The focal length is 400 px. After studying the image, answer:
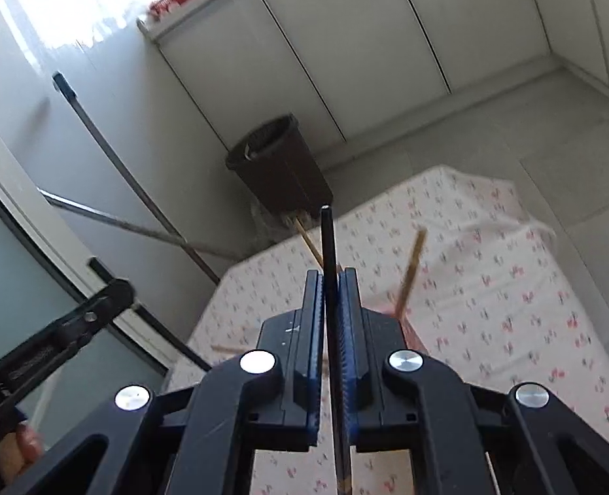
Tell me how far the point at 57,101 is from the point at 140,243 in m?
0.390

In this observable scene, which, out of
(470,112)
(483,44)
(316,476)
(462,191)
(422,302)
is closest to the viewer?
(316,476)

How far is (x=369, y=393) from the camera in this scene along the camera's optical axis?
0.076m

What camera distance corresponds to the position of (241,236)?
4.312 feet

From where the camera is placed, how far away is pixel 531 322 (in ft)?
1.288

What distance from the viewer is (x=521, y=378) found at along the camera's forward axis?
356 mm

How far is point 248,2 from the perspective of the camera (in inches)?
42.29

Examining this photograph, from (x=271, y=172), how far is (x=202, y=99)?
0.424m

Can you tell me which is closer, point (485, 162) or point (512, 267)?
point (512, 267)

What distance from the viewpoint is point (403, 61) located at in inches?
45.87

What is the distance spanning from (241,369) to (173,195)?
1072 millimetres

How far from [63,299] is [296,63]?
995 mm

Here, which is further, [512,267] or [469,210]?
[469,210]

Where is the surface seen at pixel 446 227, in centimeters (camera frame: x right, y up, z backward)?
(20.5, 2.5, -56.0)

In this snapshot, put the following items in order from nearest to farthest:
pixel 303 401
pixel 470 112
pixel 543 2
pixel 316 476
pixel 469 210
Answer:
pixel 303 401 → pixel 316 476 → pixel 469 210 → pixel 543 2 → pixel 470 112

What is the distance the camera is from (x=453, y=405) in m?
0.066

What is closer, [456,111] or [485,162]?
[485,162]

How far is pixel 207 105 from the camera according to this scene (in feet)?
4.340

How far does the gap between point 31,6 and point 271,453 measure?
1078mm

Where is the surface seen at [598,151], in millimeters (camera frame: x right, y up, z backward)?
(743, 216, -802)

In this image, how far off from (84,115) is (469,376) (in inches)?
32.15

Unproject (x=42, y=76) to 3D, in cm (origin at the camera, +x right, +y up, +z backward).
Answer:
(-61.7, 36.3, -72.3)

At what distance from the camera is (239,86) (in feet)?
4.161
